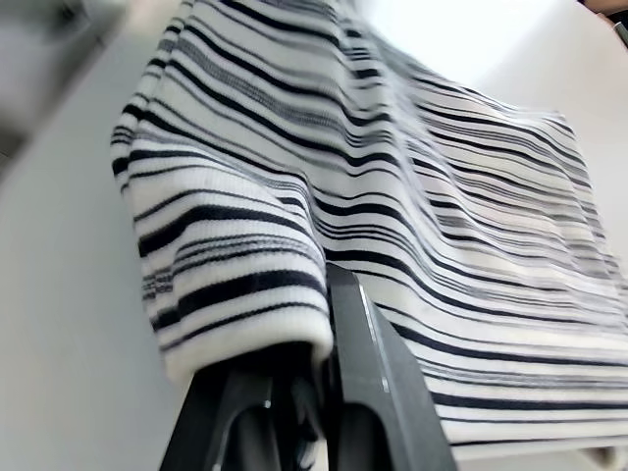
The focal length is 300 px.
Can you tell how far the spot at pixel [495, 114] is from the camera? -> Roughly 20.5 centimeters
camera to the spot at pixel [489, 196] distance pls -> Roughly 18.3 centimeters
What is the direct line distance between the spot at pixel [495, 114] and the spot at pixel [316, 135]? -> Roughly 15.5 centimeters
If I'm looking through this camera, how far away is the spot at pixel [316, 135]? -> Roughly 12.4 centimeters
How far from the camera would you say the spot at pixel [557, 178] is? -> Roughly 20.4 centimeters
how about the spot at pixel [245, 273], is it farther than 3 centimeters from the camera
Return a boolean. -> True
